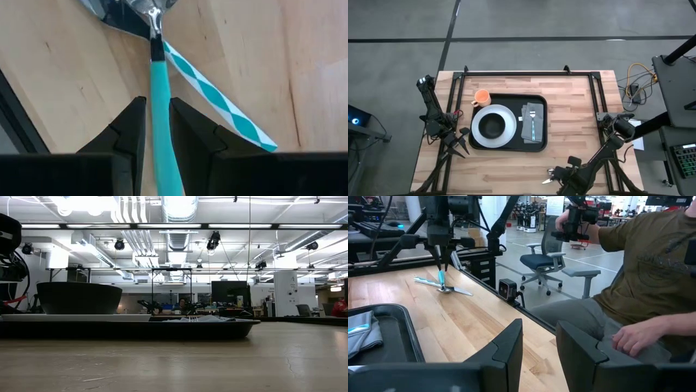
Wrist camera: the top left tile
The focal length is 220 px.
Question: What is the depth gap between the gripper fingertips and the knife at [182, 65], along the approach direction only? Give it in mm.
Answer: 39 millimetres

Question: L/R offset to the knife at [182, 65] from the tips? Give it in mm.
Answer: 16 millimetres to the right

Question: Report the knife at [182, 65]'s offset above or below the gripper's aim line in the gripper frame. Give it in mm.
Answer: 9 millimetres up

